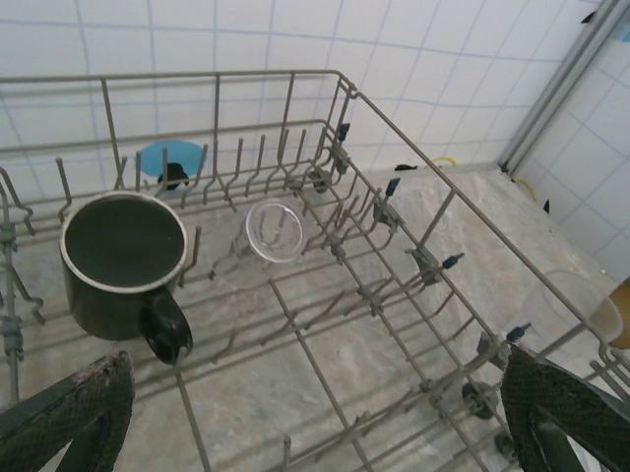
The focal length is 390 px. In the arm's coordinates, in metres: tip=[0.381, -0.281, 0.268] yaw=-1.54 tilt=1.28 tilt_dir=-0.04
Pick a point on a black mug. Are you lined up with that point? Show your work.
Black mug: at (123, 240)
Spot straight below the gripper: below the picture
Error right in the picture: about -0.108 m
Error up in the picture: about 0.139 m
Picture right, in the arm's axes = (cos(yaw), sin(yaw)) = (cos(-1.54), sin(-1.54)) = (0.031, -1.000)
Picture up, in the arm's axes = (-sin(yaw), cos(yaw)) = (1.000, 0.031)
Move = error right * picture right + error up * picture up = -0.108 * (0.031, -1.000) + 0.139 * (1.000, 0.031) = (0.136, 0.112) m
Goal = tip + move = (0.381, -0.281) + (0.136, 0.112) = (0.517, -0.169) m
Length of the move = sqrt(0.136^2 + 0.112^2) = 0.176 m
Lined up (within 0.02 m)? 0.176 >= 0.02, so no
